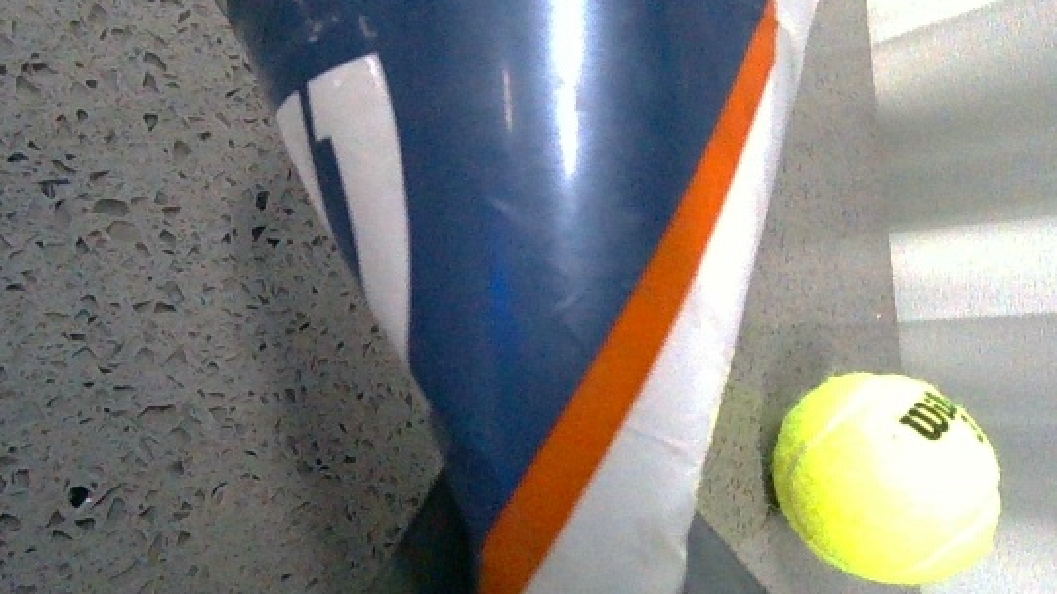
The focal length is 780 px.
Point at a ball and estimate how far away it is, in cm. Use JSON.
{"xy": [884, 466], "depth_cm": 23.7}
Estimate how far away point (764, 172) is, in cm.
6.4
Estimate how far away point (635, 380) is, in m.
0.061
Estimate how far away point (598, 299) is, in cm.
6.0
